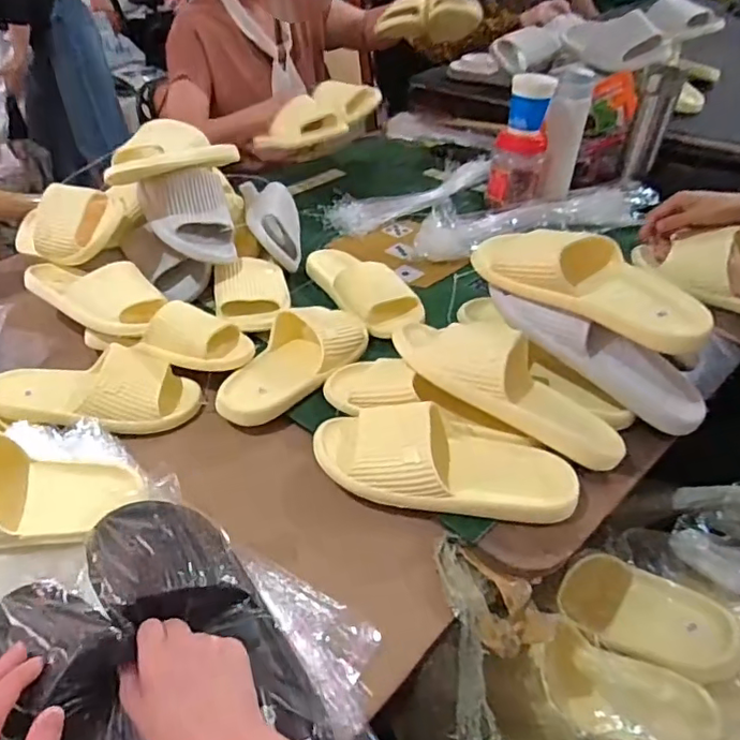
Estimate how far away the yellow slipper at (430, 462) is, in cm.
61.8
